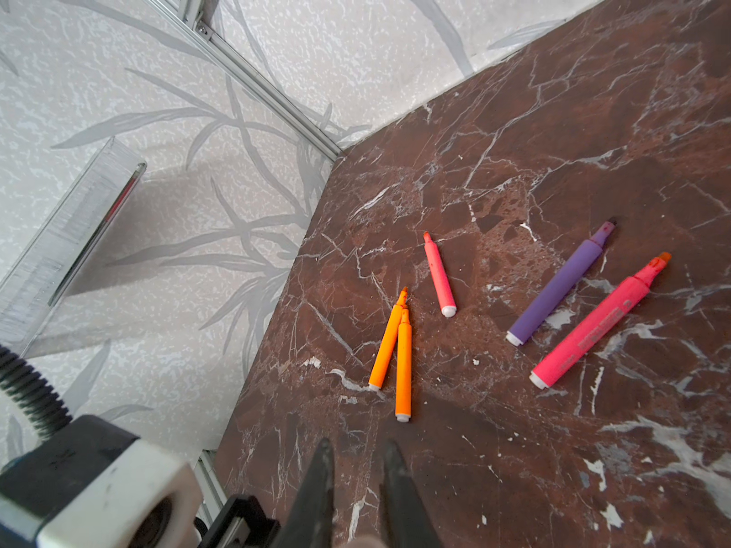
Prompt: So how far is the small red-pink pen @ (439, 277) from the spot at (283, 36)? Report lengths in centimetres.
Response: 55.0

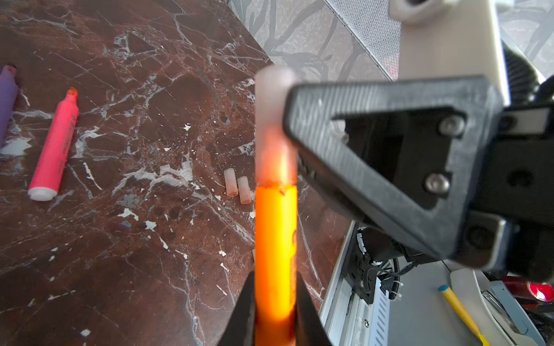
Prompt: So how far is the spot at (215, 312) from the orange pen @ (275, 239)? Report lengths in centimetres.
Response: 18.5

